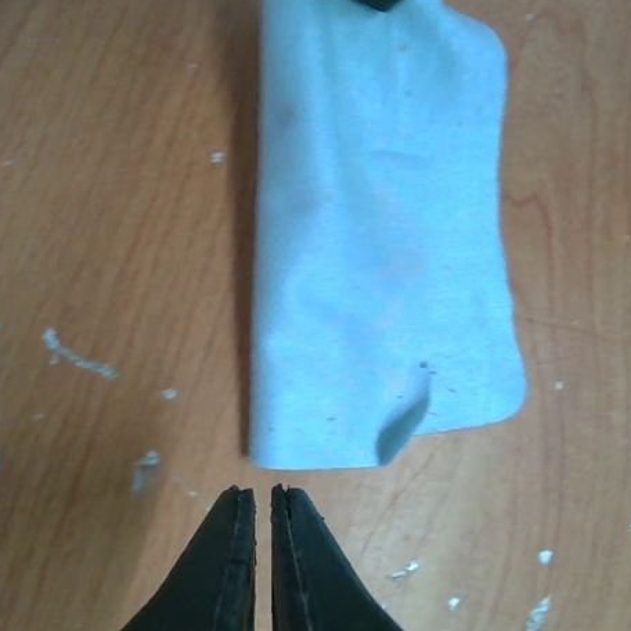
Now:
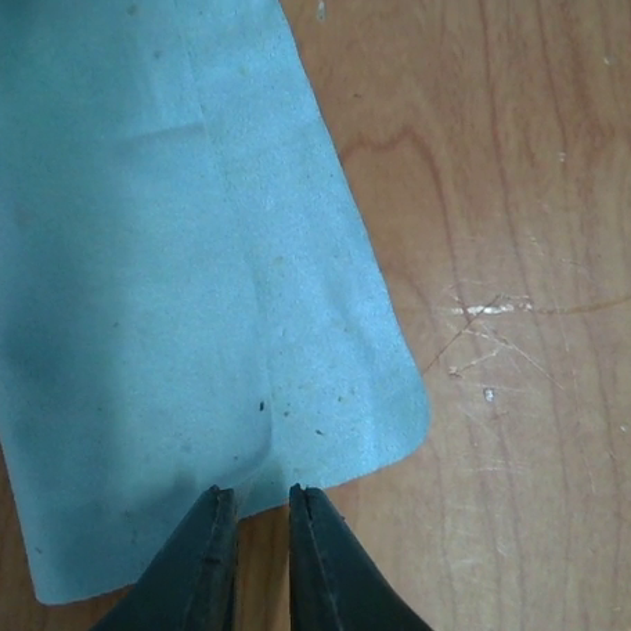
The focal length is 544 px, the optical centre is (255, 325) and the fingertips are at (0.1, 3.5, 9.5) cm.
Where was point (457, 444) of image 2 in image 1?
[535, 415]
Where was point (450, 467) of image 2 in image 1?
[528, 429]
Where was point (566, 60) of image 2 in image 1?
out of view
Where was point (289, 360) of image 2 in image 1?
[441, 337]
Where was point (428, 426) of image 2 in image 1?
[520, 401]
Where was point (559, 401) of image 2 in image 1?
[600, 399]
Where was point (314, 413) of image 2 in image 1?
[451, 376]
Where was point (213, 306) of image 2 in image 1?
[400, 288]
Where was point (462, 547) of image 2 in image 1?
[527, 485]
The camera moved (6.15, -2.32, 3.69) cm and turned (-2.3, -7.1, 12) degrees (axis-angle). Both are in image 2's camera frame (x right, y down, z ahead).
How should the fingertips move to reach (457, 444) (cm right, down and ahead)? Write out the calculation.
Same point in image 1: (535, 415)
Lens distortion: small
Without the rotation = (535, 415) rotated by (2.3, 7.1, -12) degrees = (637, 327)
Parallax in x = 637 - 457 = 180 px
Pixels from centre = 637 - 255 = 382 px
Depth = (focal length * move right - pixels from centre * move ahead) / parallax = (544 * 6.15 - 382 * 3.69) / 180 = (3345.6 - 1409.58) / 180 = 1936.02 / 180 = 10.8 cm
Right of the camera = (x - centre x) * depth / focal length = (457 - 255) * 10.8 / 544 = 4.0 cm
Down from the camera = (y - centre y) * depth / focal length = (444 - 325) * 10.8 / 544 = 2.4 cm
From the fingertips = (right, down, depth) - fingertips = (4.0, 2.4, 10.8) - (0.1, 3.5, 9.5) = (3.9, -1.1, 1.3) cm
Between the fingers? no
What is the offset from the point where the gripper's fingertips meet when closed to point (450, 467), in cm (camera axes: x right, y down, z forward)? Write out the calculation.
Same point in image 1: (528, 429)
Lens distortion: small
Without the rotation = (528, 429) rotated by (2.3, 7.1, -12) degrees = (631, 343)
Parallax in x = 631 - 450 = 181 px
Pixels from centre = 631 - 255 = 376 px
Depth = (focal length * move right - pixels from centre * move ahead) / parallax = (544 * 6.15 - 376 * 3.69) / 181 = (3345.6 - 1387.44) / 181 = 1958.16 / 181 = 10.8 cm
Right of the camera = (x - centre x) * depth / focal length = (450 - 255) * 10.8 / 544 = 3.9 cm
Down from the camera = (y - centre y) * depth / focal length = (467 - 325) * 10.8 / 544 = 2.8 cm
From the fingertips = (right, down, depth) - fingertips = (3.9, 2.8, 10.8) - (0.1, 3.5, 9.5) = (3.8, -0.7, 1.3) cm
Between the fingers? maybe
